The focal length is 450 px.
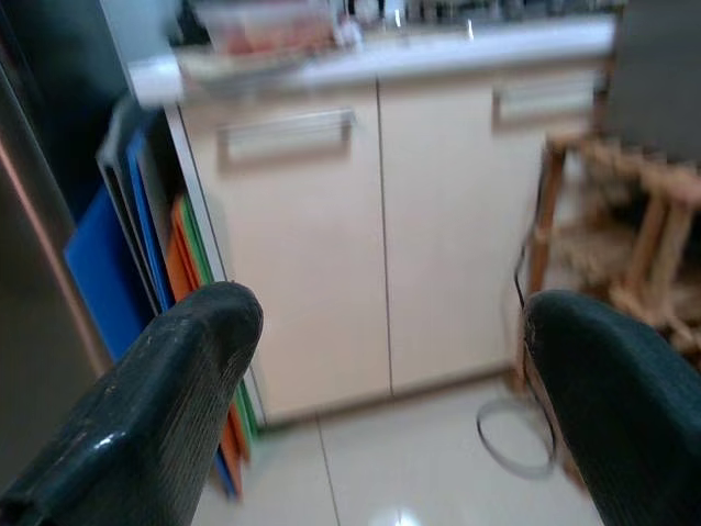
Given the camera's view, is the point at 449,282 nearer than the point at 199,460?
No

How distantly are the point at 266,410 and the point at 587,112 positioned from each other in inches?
33.34

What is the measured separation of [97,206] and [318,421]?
676 millimetres

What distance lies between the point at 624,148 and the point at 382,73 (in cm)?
40.0

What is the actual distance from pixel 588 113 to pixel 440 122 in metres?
0.270

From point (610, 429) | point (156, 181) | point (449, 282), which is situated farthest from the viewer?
point (449, 282)

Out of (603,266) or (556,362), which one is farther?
(603,266)

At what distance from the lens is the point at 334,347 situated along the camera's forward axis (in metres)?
0.900

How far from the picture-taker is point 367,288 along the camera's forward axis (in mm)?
847

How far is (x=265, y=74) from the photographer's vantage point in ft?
2.019

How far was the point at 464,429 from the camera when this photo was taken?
0.972 meters

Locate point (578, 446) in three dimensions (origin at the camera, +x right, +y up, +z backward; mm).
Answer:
(42, -34, -81)

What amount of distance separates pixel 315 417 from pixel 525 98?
79.3 centimetres

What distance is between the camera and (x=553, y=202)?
0.796 meters

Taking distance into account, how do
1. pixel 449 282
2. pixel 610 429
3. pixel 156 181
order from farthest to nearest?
pixel 449 282 > pixel 156 181 > pixel 610 429

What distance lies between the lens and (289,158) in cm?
69.3

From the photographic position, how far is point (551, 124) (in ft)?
2.497

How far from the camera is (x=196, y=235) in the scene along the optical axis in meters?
0.689

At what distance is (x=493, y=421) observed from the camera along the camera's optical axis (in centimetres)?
98.2

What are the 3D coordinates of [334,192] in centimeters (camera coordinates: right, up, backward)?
(-2.6, 11.5, -74.0)

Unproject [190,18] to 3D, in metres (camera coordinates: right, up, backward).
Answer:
(-0.254, 0.389, -0.705)

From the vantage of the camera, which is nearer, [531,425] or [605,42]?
[605,42]

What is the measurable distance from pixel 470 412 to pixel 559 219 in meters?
0.475
